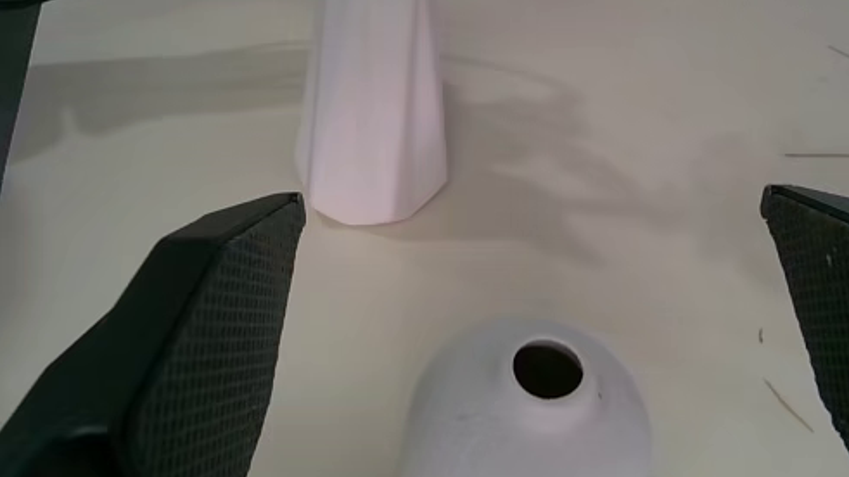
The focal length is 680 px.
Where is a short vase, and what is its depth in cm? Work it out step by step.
Location: (524, 446)
Edges: (403, 443), (651, 443)
Apparent size = 651 - 403 = 248 px
Actual size ≈ 6.5 cm
Depth = focal length × actual size / apparent size = 680 × 6.5 / 248 = 17.8 cm
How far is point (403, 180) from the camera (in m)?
0.326
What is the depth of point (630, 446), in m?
0.173
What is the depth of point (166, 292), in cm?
6.7
